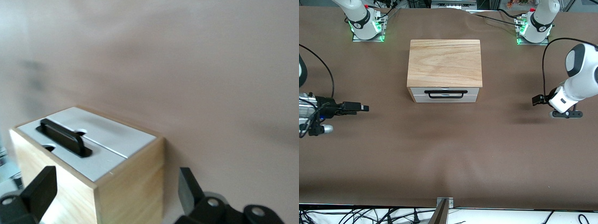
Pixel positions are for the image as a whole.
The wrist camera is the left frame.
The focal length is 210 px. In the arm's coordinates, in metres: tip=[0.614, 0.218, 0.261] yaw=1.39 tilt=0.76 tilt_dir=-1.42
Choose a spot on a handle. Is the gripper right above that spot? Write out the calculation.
Handle: at (62, 137)
Spot straight below the gripper: (229, 91)
Error right in the picture ≈ -0.276 m
Error up in the picture ≈ -0.121 m
Picture right, in the arm's axes = (cos(yaw), sin(yaw)) = (cos(1.39), sin(1.39)) = (0.180, 0.984)
Picture up, in the arm's axes = (-sin(yaw), cos(yaw)) = (-0.984, 0.180)
Move = error right * picture right + error up * picture up = -0.276 * (0.180, 0.984) + (-0.121) * (-0.984, 0.180) = (0.069, -0.293) m
Target = tip + move = (0.614, 0.218) + (0.069, -0.293) = (0.683, -0.075) m
Length of the move = sqrt(0.069^2 + (-0.293)^2) = 0.301 m
Lined up (within 0.02 m)? 0.301 >= 0.02, so no
